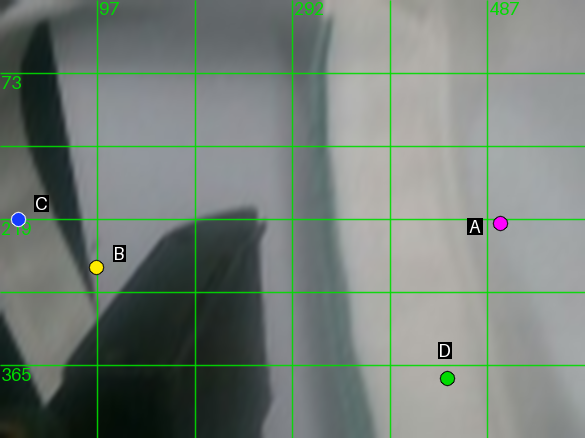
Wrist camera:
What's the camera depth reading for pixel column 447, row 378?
16.1 cm
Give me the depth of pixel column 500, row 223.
17.6 cm
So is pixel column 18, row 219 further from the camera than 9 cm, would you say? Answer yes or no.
Yes
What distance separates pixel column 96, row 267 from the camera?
18.7 cm
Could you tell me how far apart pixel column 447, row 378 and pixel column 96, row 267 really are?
7.5 cm
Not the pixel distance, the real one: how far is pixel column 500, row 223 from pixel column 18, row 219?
10.7 cm
